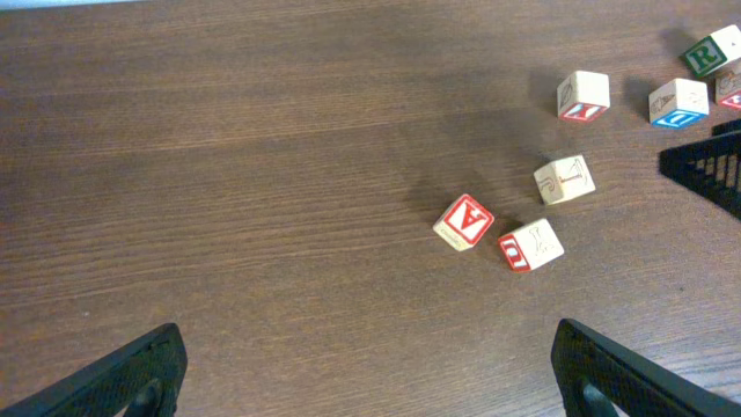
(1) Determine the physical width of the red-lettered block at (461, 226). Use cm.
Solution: 3.2
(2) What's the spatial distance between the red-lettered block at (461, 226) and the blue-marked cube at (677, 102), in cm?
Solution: 23.1
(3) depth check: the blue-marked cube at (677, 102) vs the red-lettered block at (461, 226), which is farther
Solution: blue-marked cube
